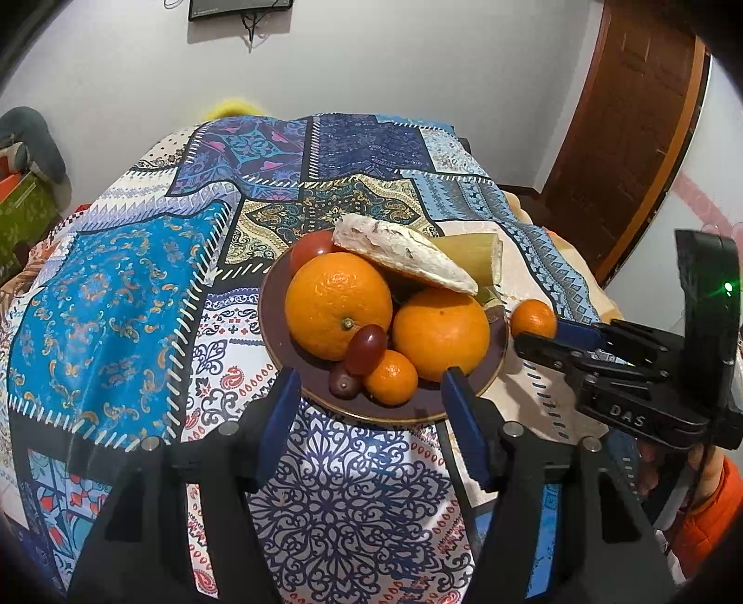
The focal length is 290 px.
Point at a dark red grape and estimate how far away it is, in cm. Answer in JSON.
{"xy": [367, 343], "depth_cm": 14.9}
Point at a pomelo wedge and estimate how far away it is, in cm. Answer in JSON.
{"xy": [404, 256], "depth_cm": 15.4}
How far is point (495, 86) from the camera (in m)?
1.155
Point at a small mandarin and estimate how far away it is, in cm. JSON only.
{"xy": [391, 377], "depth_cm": 15.5}
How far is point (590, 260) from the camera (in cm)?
153.7
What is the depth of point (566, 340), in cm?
18.1
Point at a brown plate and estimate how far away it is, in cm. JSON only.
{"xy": [274, 320], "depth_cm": 19.2}
